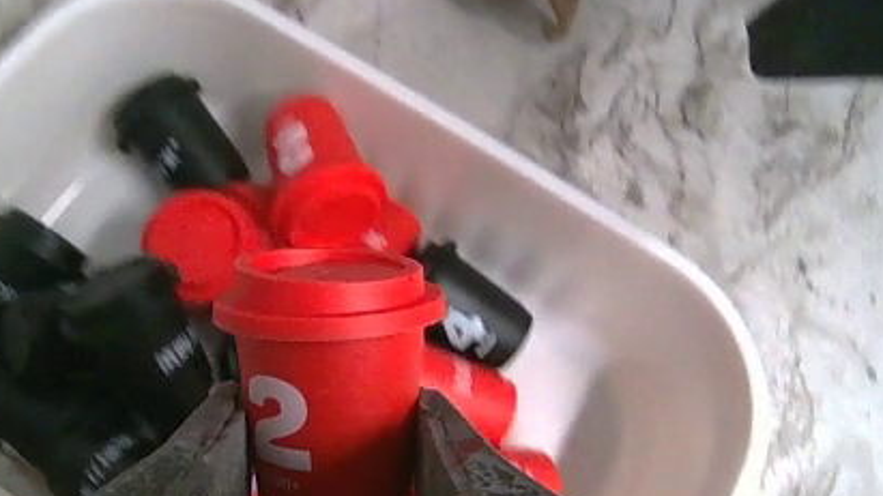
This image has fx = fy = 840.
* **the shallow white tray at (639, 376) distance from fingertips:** 18.2cm
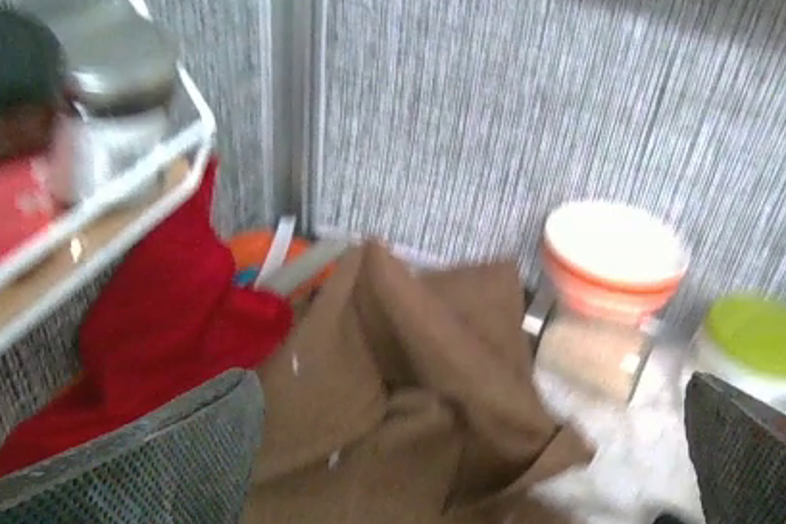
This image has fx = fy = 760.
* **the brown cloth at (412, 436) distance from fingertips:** 29.8cm
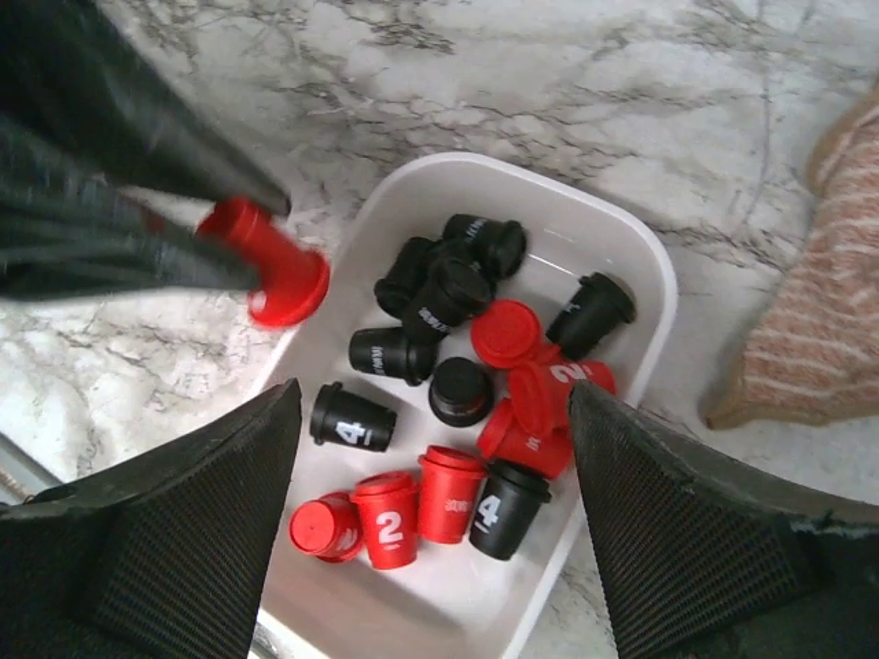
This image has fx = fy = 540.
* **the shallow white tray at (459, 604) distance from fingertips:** 18.4cm
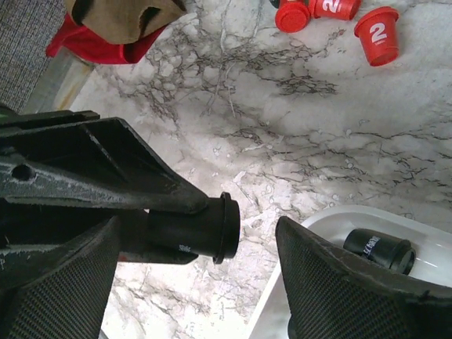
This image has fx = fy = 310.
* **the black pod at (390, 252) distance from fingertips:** 16.4cm
